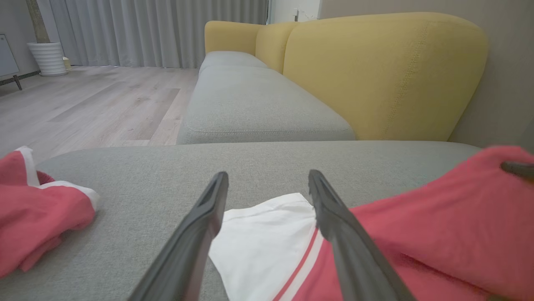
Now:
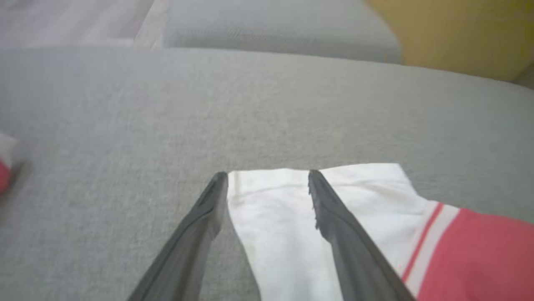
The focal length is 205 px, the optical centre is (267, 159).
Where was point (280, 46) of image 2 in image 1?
[261, 137]
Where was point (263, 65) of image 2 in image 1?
[245, 150]
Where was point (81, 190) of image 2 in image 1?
[135, 221]
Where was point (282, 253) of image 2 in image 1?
[252, 246]
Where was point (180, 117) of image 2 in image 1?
[193, 182]
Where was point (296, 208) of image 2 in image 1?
[261, 223]
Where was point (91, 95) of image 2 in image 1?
[138, 173]
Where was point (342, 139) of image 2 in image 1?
[293, 187]
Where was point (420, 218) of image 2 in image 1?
hidden
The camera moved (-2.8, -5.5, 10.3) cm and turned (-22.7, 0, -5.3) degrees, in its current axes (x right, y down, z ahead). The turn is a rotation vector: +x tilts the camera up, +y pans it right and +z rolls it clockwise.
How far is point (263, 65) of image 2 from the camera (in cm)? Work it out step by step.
In image 1: (245, 150)
Lens distortion: small
Without the rotation = (245, 150) rotated by (22.7, 0, 5.3) degrees = (248, 60)
Parallax in x = 248 - 263 = -15 px
Pixels from centre = 248 - 267 = -19 px
Depth = (focal length * move right - pixels from centre * move ahead) / parallax = (205 * (-2.8) - (-19) * 10.3) / (-15) = (-574 - (-195.7)) / (-15) = -378.3 / (-15) = 25.2 cm
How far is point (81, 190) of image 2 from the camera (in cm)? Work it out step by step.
In image 1: (135, 221)
Lens distortion: too large to triangulate
Estimated depth ~ 12.7 cm
